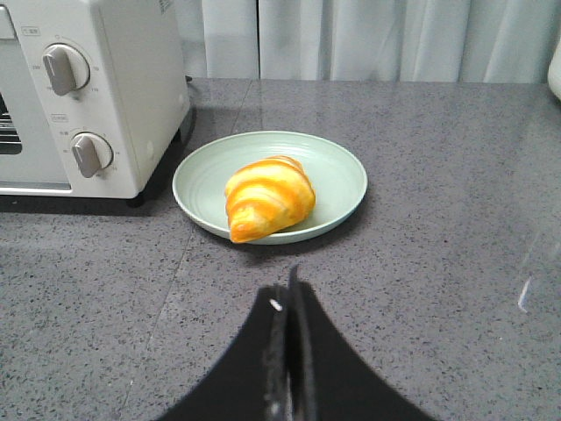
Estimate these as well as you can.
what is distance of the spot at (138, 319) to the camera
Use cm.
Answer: Around 32.8 cm.
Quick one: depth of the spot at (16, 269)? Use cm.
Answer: It's 37.3 cm away.
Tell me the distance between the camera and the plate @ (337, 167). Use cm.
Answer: It's 47.7 cm away.
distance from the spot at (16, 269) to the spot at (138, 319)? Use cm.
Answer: That's roughly 13.0 cm.
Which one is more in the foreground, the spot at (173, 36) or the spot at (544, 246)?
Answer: It looks like the spot at (544, 246) is nearer.
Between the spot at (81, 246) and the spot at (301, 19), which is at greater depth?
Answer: I'd go with the spot at (301, 19).
